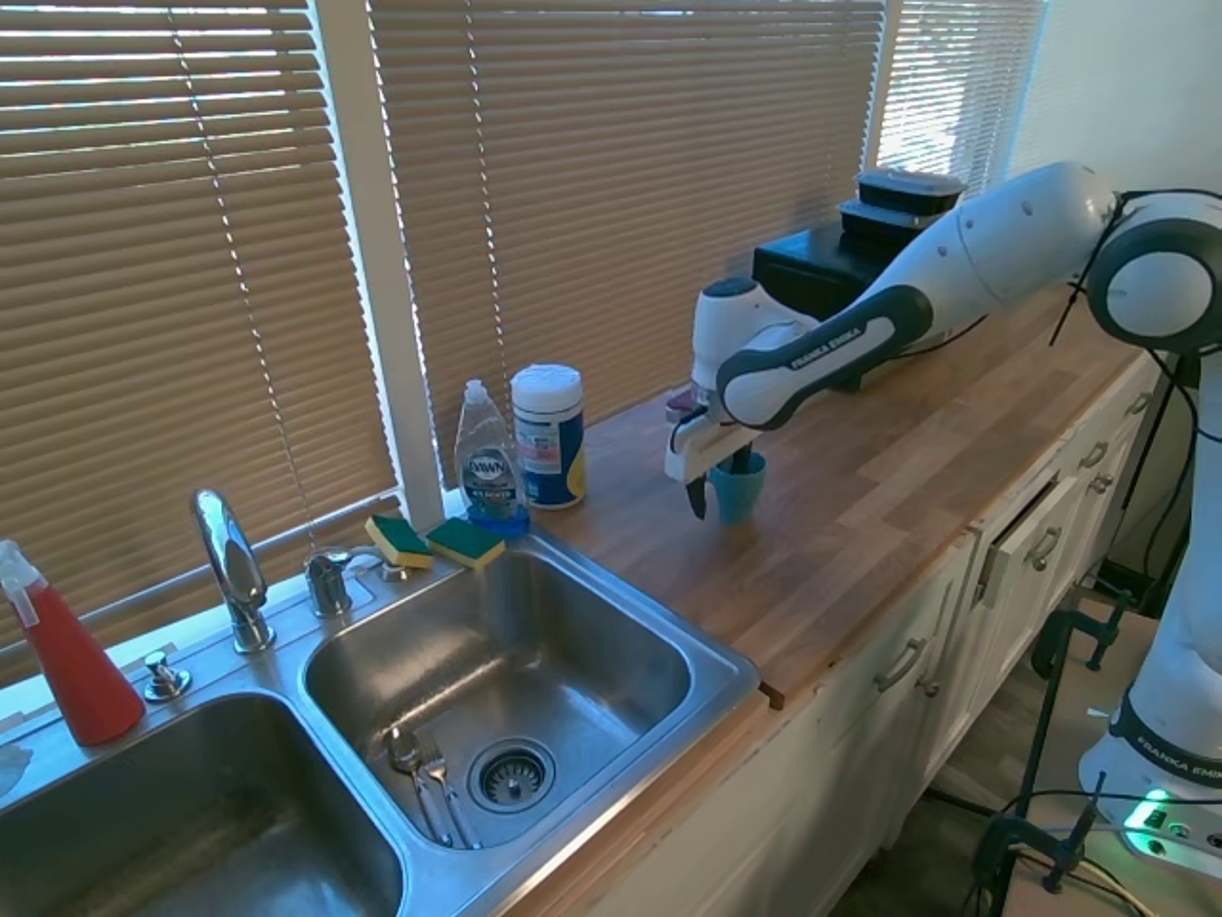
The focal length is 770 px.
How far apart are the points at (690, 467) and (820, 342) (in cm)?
28.2
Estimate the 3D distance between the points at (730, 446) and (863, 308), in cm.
34.4
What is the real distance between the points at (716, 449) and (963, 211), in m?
0.433
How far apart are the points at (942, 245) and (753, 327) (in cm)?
25.0
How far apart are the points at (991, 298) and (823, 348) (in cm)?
16.2
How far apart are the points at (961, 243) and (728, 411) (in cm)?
29.4
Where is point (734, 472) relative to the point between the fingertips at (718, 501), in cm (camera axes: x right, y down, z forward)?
2.4, -4.3, 0.7
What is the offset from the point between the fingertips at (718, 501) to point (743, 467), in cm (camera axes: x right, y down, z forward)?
3.5, -5.2, -1.1
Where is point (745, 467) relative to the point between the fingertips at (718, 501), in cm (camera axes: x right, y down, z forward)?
3.9, -5.2, -0.7
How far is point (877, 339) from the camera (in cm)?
77.6
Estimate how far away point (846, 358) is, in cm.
79.9
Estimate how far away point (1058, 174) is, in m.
0.676
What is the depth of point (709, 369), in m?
0.984
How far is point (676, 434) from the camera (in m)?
0.999
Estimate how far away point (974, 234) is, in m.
0.719
